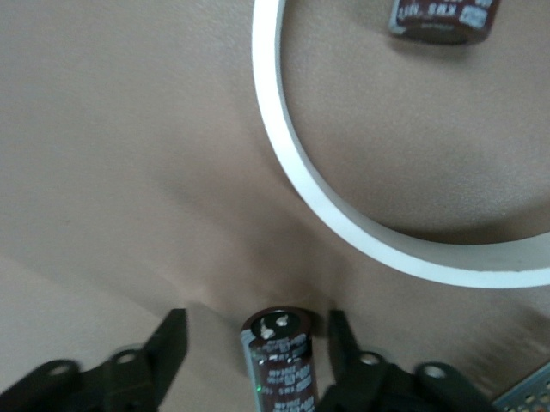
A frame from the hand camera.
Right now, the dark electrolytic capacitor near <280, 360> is 3.2 centimetres from the gripper tips.
